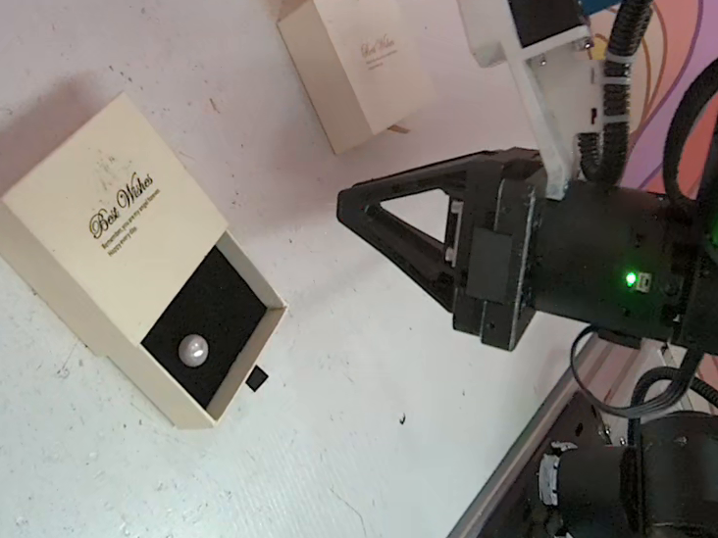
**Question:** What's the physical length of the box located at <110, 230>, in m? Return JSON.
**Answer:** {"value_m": 0.134}

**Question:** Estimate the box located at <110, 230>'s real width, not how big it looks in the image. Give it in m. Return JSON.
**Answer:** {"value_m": 0.082}

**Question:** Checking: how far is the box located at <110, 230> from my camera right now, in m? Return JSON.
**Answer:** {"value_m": 0.281}

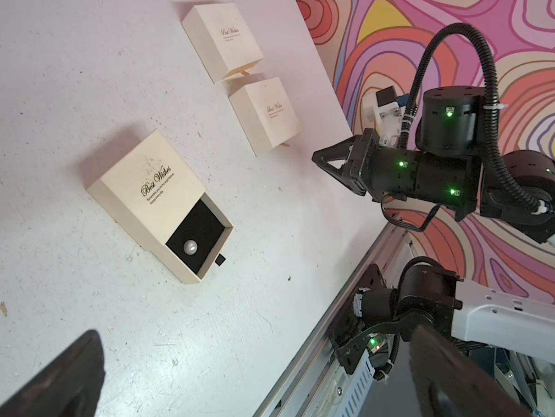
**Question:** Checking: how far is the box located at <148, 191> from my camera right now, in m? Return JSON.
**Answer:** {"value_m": 0.286}

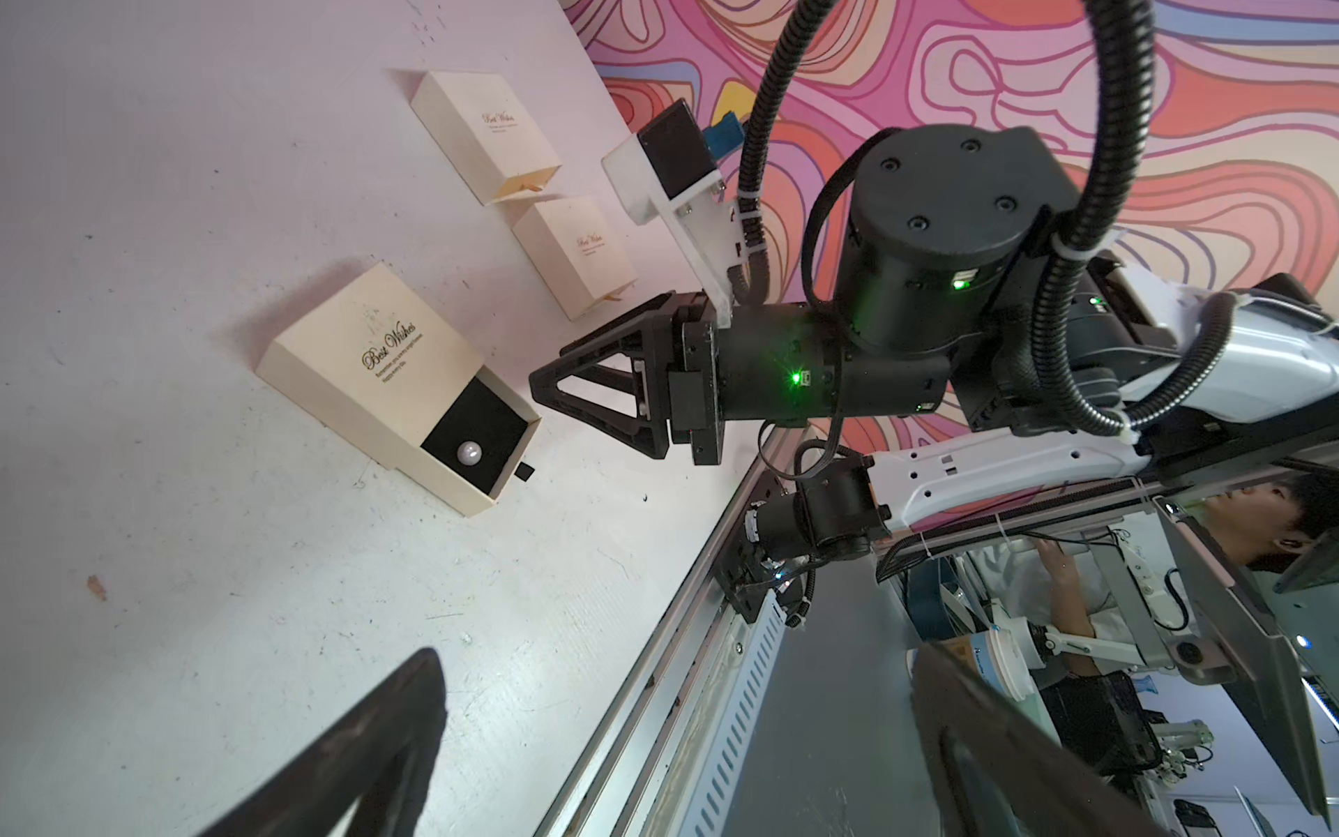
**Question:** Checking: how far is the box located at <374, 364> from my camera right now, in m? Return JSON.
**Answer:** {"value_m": 0.251}

